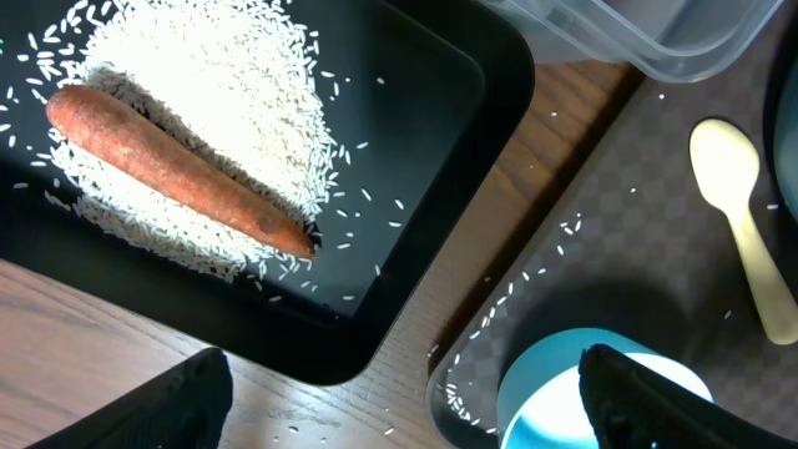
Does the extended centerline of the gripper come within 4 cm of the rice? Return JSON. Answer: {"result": false}
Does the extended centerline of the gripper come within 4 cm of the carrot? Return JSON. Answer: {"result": false}
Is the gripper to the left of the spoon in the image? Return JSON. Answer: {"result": true}
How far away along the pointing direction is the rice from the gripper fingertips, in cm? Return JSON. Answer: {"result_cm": 13.0}
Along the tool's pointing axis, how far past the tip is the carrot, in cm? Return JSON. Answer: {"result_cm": 10.2}
